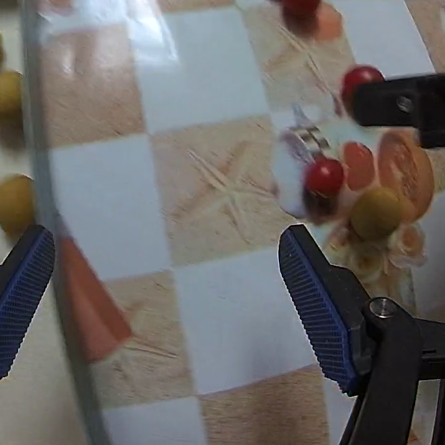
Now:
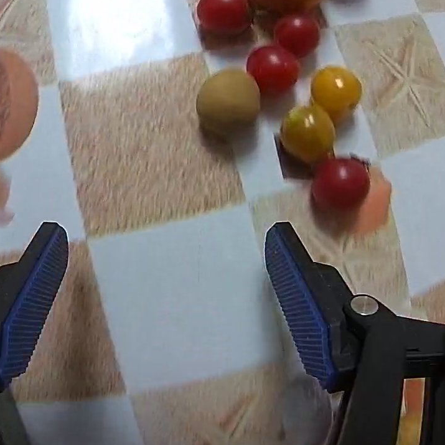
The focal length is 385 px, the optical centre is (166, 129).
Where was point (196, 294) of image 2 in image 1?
[204, 58]
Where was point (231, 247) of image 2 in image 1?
[228, 32]
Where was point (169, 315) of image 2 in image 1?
[184, 71]
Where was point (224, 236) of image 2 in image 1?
[223, 25]
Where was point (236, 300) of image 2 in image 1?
[232, 65]
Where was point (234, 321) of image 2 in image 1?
[232, 80]
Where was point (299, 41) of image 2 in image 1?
out of view
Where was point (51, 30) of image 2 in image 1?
out of view
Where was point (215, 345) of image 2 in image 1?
[217, 97]
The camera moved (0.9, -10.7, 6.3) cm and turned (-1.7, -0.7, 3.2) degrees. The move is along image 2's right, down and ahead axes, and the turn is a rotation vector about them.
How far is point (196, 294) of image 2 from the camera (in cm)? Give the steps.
In image 1: (204, 58)
Lens distortion: too large to triangulate
Depth ~ 13.6 cm
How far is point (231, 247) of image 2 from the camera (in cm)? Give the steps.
In image 1: (228, 32)
Lens distortion: too large to triangulate
Depth ~ 14.1 cm
